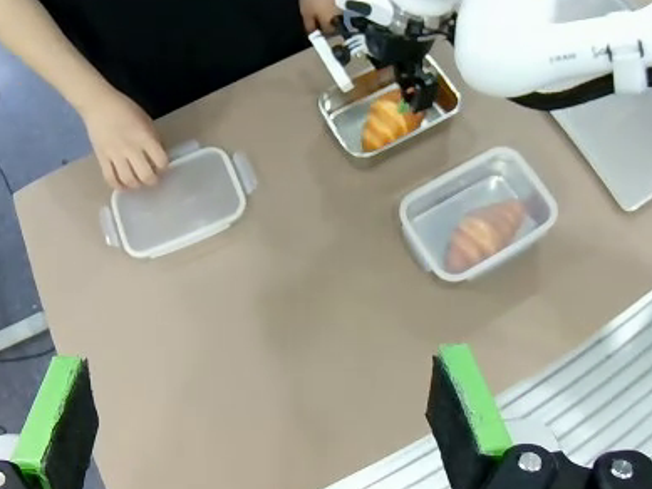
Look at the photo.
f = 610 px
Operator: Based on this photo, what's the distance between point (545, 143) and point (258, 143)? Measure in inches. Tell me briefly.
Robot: Looks like 16.9 inches.
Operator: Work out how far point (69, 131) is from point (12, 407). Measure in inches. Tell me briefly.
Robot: About 38.3 inches.
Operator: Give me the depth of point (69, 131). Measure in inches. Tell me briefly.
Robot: 78.1 inches, roughly.
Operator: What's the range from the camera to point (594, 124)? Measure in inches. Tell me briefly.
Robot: 34.1 inches or so.
